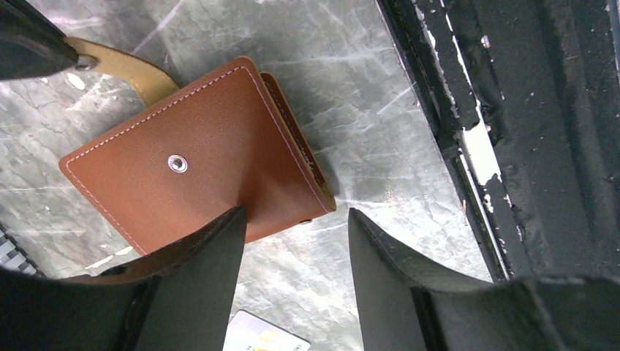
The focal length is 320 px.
- The wallet: left or right of the hand?
- left
- How much do the fingers need to go left or right to get in line with the white credit card?
- left 31 mm
- Would moving the gripper 30 mm in its pointing direction leave it still before the wallet? (yes/no)
- no
